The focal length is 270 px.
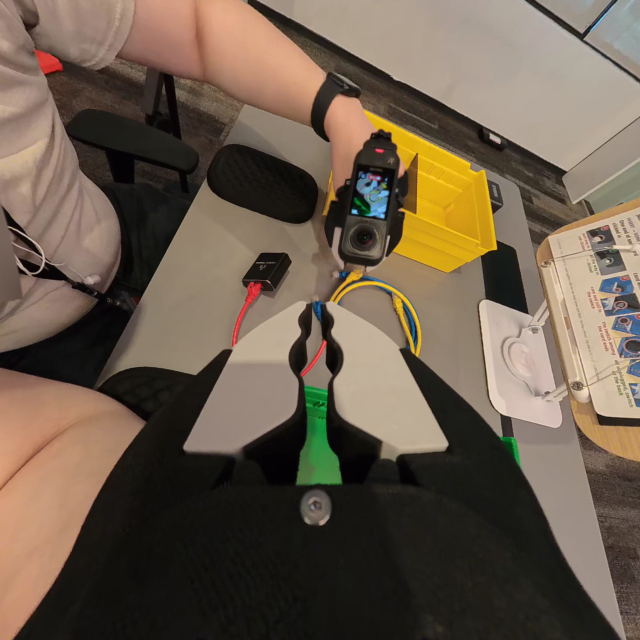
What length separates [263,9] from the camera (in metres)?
2.132

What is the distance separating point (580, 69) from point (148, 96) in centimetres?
314.9

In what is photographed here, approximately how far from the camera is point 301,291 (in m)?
0.424

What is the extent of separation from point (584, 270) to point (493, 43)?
2842 millimetres

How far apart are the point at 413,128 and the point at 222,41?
2.445 m

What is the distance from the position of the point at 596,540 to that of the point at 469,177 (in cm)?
66.8

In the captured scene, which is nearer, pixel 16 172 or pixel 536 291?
pixel 16 172

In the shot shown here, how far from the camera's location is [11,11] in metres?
0.236

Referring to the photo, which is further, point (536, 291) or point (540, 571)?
point (536, 291)

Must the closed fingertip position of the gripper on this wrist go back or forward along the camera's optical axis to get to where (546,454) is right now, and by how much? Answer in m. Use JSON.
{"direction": "forward", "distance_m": 0.309}

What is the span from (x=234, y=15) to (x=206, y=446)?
0.461 m

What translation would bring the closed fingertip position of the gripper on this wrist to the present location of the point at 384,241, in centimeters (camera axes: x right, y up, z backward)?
(6.2, 6.7, -10.6)

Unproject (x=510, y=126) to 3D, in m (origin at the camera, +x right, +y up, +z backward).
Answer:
(1.795, 1.823, -2.530)

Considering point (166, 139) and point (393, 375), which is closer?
point (393, 375)

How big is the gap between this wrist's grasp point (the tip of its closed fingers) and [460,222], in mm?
545

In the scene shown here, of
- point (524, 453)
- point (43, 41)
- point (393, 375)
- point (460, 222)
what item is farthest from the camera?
point (460, 222)

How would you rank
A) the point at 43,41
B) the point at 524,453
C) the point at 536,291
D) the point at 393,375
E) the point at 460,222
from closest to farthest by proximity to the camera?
the point at 393,375 < the point at 43,41 < the point at 524,453 < the point at 460,222 < the point at 536,291

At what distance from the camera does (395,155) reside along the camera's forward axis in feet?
0.847

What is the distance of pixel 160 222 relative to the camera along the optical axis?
533 mm

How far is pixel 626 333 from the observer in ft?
1.080

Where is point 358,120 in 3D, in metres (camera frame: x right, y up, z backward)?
(0.045, 0.233, -0.312)

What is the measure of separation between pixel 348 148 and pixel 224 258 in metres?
0.225

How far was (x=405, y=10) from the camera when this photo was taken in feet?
6.571

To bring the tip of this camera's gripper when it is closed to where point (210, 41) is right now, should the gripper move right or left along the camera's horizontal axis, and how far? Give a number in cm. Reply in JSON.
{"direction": "left", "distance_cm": 13.0}

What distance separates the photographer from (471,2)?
1918 mm

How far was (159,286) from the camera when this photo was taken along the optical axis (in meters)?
0.357

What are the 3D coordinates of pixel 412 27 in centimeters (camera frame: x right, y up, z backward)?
(71.6, 225.8, -207.2)
